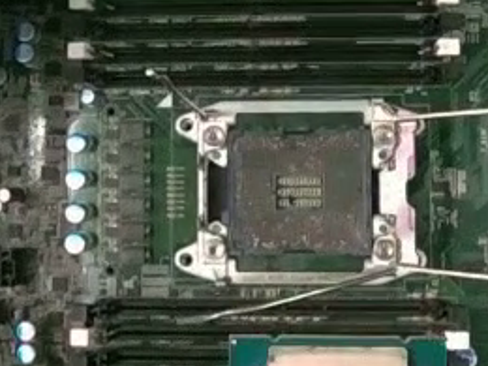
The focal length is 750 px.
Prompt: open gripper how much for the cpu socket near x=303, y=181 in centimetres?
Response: 8 cm

